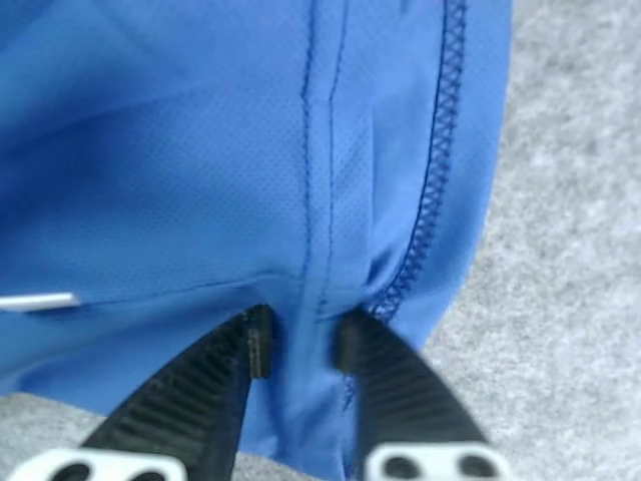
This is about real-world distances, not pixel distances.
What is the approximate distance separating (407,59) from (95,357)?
0.363ft

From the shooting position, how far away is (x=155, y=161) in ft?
0.36

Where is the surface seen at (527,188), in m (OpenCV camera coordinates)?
(0.052, -0.011, 0.112)

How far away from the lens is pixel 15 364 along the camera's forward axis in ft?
0.41

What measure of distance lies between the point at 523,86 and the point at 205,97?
2.87 inches

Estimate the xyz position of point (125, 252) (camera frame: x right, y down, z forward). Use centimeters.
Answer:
(-4.7, 0.4, 11.4)

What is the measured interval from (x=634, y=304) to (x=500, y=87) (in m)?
0.07

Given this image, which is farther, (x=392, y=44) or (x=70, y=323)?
(x=70, y=323)

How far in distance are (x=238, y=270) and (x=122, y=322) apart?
3.5cm

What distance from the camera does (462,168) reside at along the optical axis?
4.16 inches

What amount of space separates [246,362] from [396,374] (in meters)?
0.04

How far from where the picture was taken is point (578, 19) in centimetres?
10.0

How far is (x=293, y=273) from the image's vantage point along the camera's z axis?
0.12m

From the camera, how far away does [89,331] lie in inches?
4.79

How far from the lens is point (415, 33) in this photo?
0.326 ft

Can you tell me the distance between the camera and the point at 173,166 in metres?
0.11

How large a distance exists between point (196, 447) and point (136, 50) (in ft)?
0.27

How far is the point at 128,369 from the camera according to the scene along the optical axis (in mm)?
125

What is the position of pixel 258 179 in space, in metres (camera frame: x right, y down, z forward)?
(-0.013, -0.013, 0.108)

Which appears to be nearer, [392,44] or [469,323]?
[392,44]
